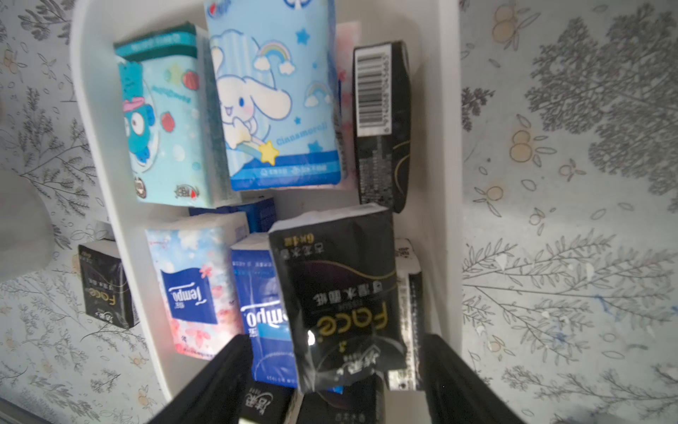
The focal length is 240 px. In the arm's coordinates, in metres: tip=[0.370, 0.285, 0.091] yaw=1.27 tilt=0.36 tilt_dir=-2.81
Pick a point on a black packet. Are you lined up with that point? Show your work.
Black packet: pixel (382, 106)
Spot straight below the gripper: (337, 347)
Error right in the image ≈ 0.014 m
Error up in the image ≈ 0.089 m
Image right, in the arm's axes = (cos(yaw), sin(yaw)) = (cos(1.27), sin(1.27)) = (0.296, 0.955)
Image up, in the arm's axes = (-sin(yaw), cos(yaw)) = (-0.955, 0.296)
Move = error right × image right + error up × image up = 0.014 × (0.296, 0.955) + 0.089 × (-0.955, 0.296) = (-0.081, 0.040) m
New position = tip + move = (0.370, 0.285) + (-0.081, 0.040) = (0.289, 0.325) m
Length of the move = √((-0.081)² + 0.040²) = 0.090 m
Lined up (within 0.02 m)? 0.090 ≥ 0.02, so no
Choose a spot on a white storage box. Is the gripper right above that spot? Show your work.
White storage box: pixel (95, 22)
Spot straight below the gripper: (337, 347)
Error right in the image ≈ -0.109 m
Error up in the image ≈ 0.123 m
Image right, in the arm's axes = (cos(yaw), sin(yaw)) = (cos(1.27), sin(1.27)) = (0.296, 0.955)
Image up, in the arm's axes = (-sin(yaw), cos(yaw)) = (-0.955, 0.296)
Move = error right × image right + error up × image up = -0.109 × (0.296, 0.955) + 0.123 × (-0.955, 0.296) = (-0.150, -0.068) m
New position = tip + move = (0.370, 0.285) + (-0.150, -0.068) = (0.220, 0.217) m
Length of the move = √((-0.150)² + (-0.068)²) = 0.165 m
Lined up (within 0.02 m)? 0.165 ≥ 0.02, so no
